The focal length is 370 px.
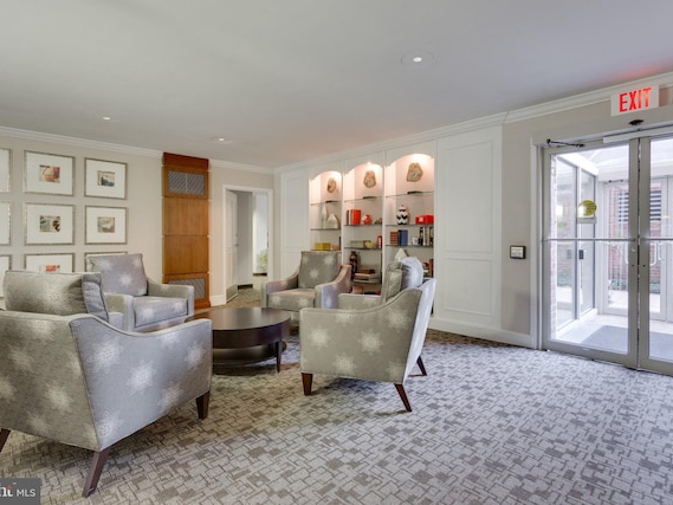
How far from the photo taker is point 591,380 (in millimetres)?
3225

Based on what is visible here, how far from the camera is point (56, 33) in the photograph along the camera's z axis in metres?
2.64

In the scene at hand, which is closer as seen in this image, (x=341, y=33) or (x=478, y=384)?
(x=341, y=33)

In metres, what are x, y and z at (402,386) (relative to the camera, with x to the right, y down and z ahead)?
(0.46, 0.94, 2.61)

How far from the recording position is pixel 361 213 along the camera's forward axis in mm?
6273

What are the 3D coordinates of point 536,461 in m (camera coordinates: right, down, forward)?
(1.09, 1.15, 2.04)

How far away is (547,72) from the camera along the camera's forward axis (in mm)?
3245

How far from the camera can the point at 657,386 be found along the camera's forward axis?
3.09m

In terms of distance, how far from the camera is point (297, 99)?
3.86 metres

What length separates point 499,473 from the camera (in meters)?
1.94

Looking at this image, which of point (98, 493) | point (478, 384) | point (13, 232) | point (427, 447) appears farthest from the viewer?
point (13, 232)

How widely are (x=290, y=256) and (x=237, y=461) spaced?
210 inches

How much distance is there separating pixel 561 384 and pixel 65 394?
347 cm

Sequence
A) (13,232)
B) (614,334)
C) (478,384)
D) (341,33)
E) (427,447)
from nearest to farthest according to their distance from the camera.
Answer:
(427,447)
(341,33)
(478,384)
(614,334)
(13,232)

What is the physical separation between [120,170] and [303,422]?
17.0 feet

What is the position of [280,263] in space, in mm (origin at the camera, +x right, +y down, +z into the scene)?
(-1119, 213, 7498)

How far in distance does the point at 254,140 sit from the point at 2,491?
4600 mm

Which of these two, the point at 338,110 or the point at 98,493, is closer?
the point at 98,493

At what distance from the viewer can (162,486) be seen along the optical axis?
72.0 inches

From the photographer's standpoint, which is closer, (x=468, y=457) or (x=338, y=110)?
(x=468, y=457)

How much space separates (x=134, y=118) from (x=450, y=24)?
146 inches

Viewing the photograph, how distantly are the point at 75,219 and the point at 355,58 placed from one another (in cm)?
477

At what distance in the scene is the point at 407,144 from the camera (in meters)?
5.30
